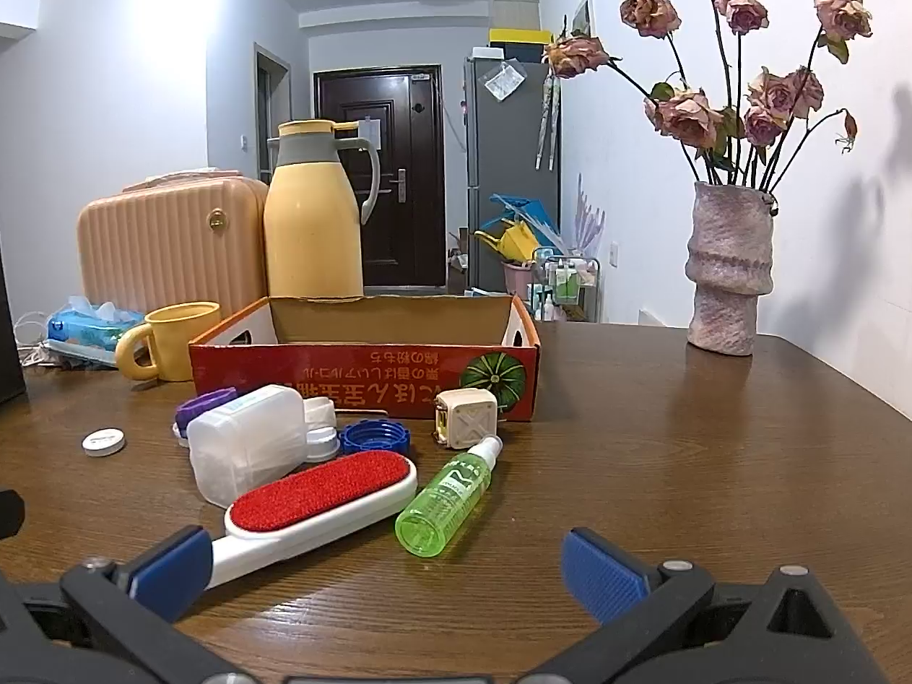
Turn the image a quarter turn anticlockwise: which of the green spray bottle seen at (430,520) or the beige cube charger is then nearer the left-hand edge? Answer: the beige cube charger
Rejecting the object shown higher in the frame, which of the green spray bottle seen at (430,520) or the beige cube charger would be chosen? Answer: the green spray bottle
